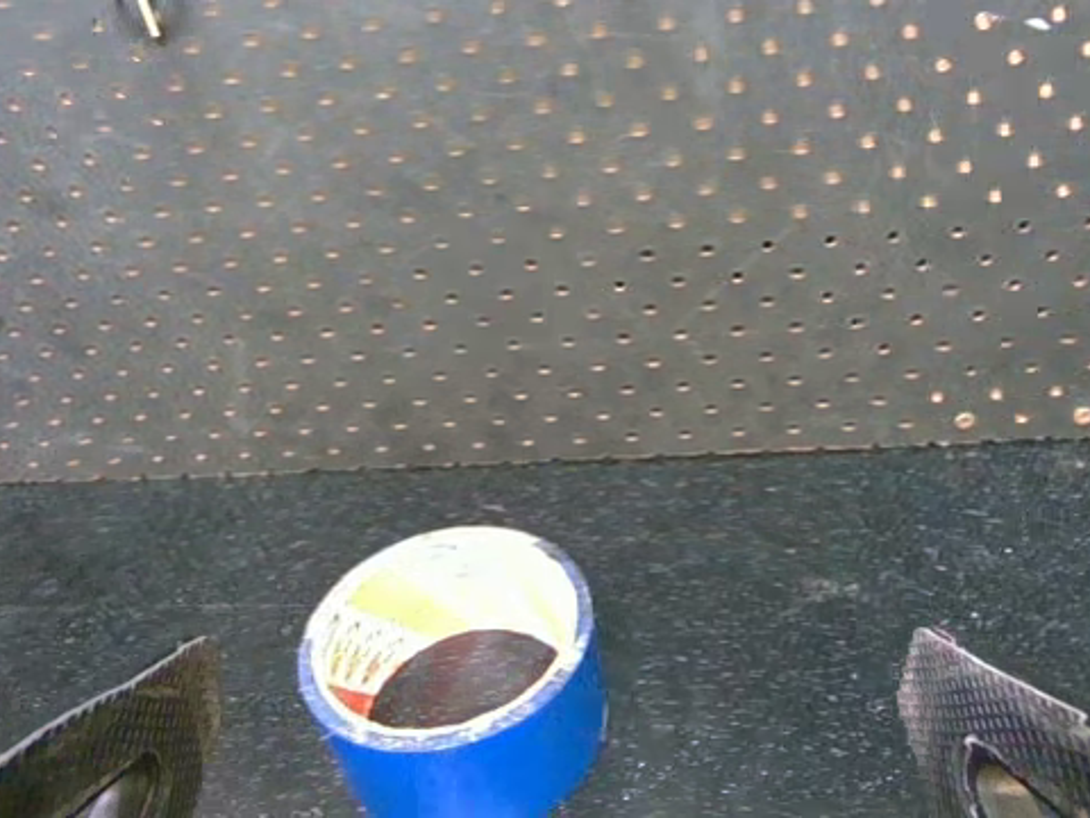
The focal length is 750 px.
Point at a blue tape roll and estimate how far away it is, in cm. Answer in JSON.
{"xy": [498, 764], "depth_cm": 20.5}
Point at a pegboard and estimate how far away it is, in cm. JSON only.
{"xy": [325, 235], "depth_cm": 33.4}
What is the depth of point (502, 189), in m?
0.315
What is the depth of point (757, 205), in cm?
30.6
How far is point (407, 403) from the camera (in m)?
0.371
